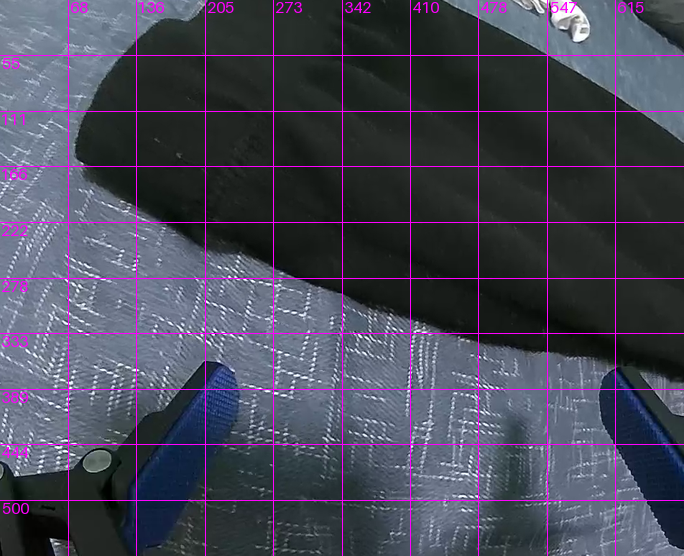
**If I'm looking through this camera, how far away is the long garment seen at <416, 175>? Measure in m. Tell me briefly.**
Approximately 0.139 metres.

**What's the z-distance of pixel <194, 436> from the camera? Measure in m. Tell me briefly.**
Around 0.092 metres.

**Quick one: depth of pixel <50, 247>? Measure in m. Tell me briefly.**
Pixel <50, 247> sits about 0.121 metres away.

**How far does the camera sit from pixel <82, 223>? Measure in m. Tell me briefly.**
Its depth is about 0.128 metres.

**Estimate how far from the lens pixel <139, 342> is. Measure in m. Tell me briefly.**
Estimated at 0.121 metres.

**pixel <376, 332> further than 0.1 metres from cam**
Yes.

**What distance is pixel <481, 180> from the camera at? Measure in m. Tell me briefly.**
Roughly 0.158 metres.

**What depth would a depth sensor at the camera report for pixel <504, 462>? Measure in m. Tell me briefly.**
Depth: 0.144 metres.

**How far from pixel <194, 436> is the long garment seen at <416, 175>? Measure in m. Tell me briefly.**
It comes to 0.101 metres.

